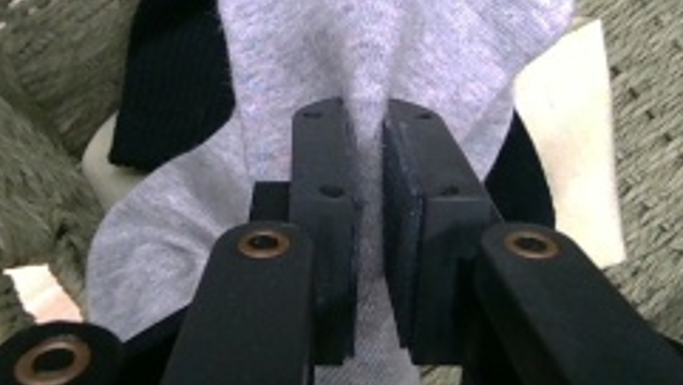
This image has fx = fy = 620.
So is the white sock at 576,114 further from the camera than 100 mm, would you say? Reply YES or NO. YES
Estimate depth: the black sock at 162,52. 196 mm
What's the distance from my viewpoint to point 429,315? 88 mm
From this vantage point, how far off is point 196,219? 161 mm
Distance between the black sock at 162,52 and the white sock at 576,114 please 139 mm
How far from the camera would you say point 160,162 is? 194 mm
